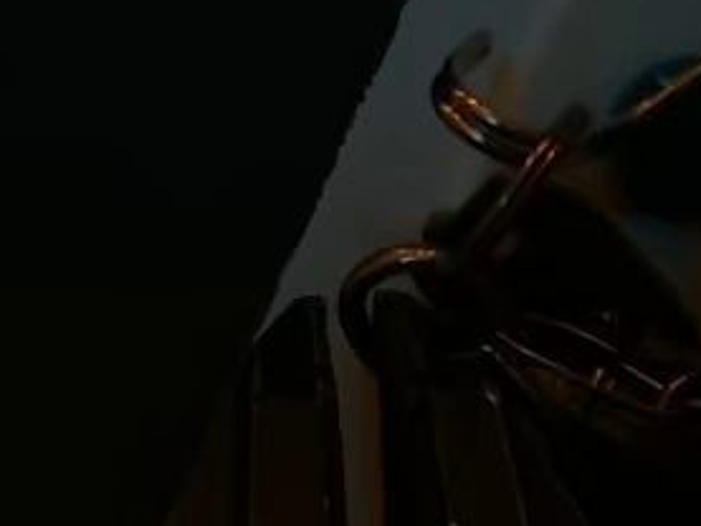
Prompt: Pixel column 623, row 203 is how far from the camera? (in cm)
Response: Somewhere near 11.7 centimetres.

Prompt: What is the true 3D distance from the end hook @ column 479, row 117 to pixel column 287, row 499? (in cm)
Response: Somewhere around 5.5 centimetres.

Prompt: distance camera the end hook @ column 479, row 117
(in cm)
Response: 11.6 centimetres.

